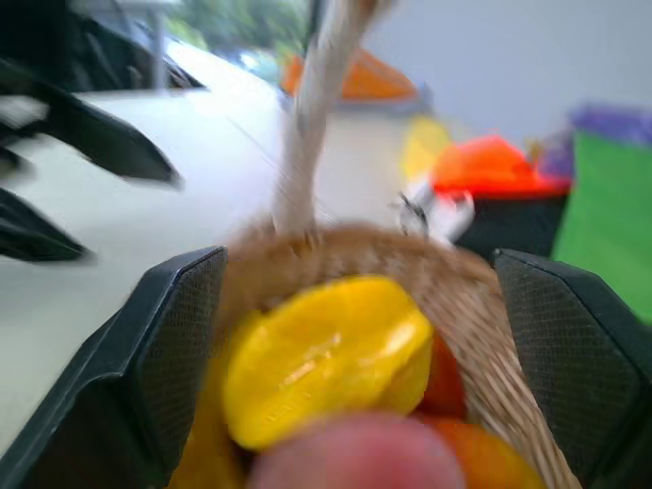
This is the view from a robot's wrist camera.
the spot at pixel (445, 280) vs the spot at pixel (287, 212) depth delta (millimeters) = 42
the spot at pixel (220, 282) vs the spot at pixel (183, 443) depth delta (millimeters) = 27
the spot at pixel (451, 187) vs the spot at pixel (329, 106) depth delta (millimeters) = 208
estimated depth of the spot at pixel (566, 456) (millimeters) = 72
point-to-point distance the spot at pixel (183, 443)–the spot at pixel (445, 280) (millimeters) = 181
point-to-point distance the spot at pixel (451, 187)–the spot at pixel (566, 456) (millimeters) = 312
